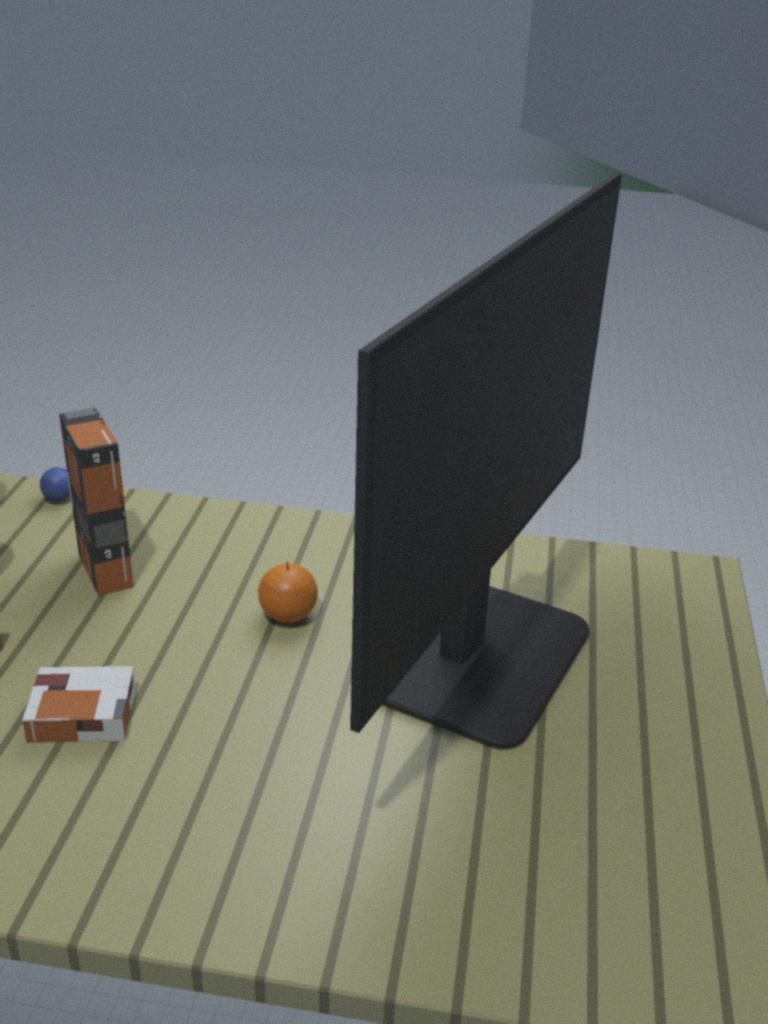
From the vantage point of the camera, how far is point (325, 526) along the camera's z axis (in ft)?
4.193

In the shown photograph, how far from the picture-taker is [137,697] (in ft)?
3.329

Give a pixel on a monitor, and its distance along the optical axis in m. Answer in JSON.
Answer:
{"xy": [473, 480], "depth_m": 0.902}

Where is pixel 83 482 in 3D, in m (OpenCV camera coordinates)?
(-0.298, -0.029, 1.073)

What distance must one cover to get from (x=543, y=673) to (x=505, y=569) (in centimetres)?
19.1

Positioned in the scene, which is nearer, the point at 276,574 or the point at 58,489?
the point at 276,574

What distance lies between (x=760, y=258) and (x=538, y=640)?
3787mm

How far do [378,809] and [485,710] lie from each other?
0.495 ft

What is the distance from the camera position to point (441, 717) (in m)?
0.990

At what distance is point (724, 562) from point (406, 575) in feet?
1.837

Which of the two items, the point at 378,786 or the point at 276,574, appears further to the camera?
the point at 276,574

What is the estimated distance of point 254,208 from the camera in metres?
4.784

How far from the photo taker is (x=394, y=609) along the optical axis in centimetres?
82.0

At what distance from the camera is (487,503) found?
3.128ft

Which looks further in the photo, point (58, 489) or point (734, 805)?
point (58, 489)

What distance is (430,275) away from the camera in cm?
411.6

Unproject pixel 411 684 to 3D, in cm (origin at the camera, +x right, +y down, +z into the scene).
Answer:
(2.6, 16.4, 102.8)

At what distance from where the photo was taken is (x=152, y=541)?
1239 mm
